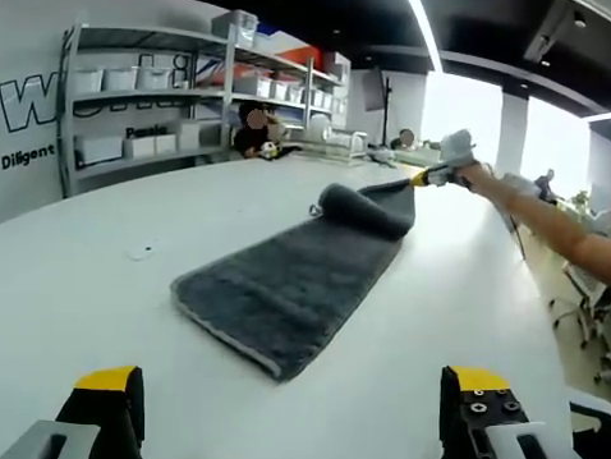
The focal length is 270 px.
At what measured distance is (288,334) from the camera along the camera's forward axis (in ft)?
0.75

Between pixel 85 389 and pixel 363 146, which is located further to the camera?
pixel 363 146

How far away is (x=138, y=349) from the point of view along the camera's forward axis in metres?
0.19

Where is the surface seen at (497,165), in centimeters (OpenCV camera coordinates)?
(437.1, -153.7, 490.0)

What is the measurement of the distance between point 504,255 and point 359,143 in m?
1.07

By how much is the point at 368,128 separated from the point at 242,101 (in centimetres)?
360.9

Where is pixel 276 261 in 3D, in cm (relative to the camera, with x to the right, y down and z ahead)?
(-3.8, 4.2, 35.4)

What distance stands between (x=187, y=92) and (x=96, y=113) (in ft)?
2.93

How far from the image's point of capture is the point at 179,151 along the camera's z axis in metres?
2.30

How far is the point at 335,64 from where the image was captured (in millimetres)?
4590

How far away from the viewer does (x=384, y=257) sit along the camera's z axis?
0.40 meters

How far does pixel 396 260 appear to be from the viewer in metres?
0.41

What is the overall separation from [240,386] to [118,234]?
388 mm

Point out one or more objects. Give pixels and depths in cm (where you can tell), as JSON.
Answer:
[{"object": "towel", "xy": [285, 285], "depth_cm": 30.4}, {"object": "worktop", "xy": [42, 292]}]

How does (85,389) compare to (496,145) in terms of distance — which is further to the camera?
(496,145)

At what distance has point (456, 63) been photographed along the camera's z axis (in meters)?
4.59

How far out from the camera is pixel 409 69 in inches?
204.22

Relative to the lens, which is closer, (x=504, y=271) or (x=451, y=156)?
(x=504, y=271)
